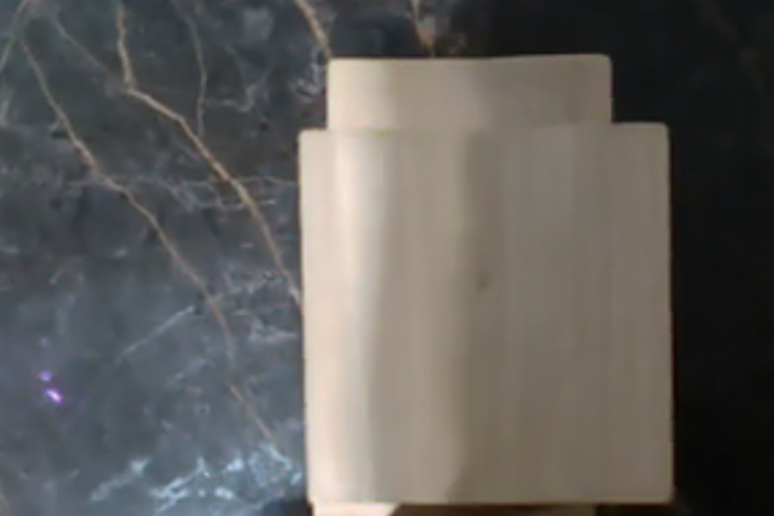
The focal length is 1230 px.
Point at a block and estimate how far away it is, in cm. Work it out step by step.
Location: (490, 346)
Endpoints: (483, 131), (491, 503)
Span in pixels = sqrt((491 - 483)^2 + (503 - 131)^2) = 372 px
Actual span: about 5.9 cm
Depth = focal length * actual span / span in pixels = 1230 * 5.9 / 372 = 19.5 cm
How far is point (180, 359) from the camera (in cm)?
31.1
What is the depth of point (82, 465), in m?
0.311
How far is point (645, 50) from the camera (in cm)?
31.0
